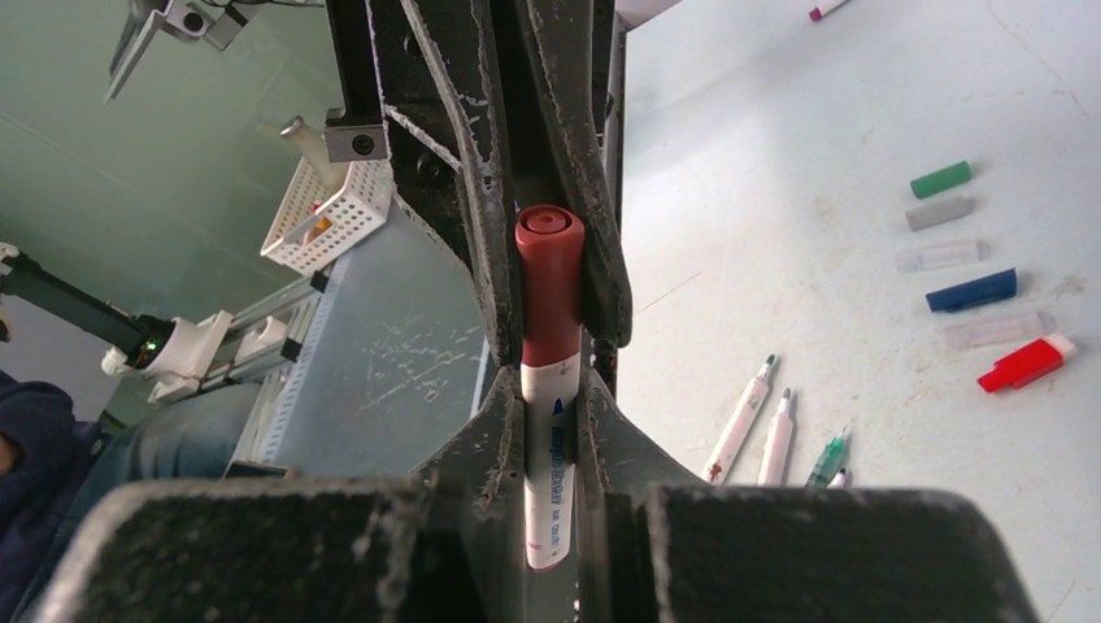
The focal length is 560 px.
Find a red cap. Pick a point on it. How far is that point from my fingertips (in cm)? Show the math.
Where the fingertips would meet: at (552, 379), depth ≈ 14.9 cm
Red cap: at (548, 226), depth ≈ 9.6 cm
Ahead = object depth − fingertip depth = 9.6 − 14.9 = -5.3 cm
Right of the fingertips ≈ 0.0 cm
Down from the fingertips ≈ -3.3 cm
Distance = √(ahead² + right² + down²) = √((-5.3)² + 0.0² + (-3.3)²) = 6.2 cm
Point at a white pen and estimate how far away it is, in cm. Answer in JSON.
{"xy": [731, 438], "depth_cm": 33.8}
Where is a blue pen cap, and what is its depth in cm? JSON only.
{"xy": [992, 288], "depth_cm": 29.3}
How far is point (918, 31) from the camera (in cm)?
42.1
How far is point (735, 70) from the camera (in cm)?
53.3
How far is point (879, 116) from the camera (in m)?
0.403
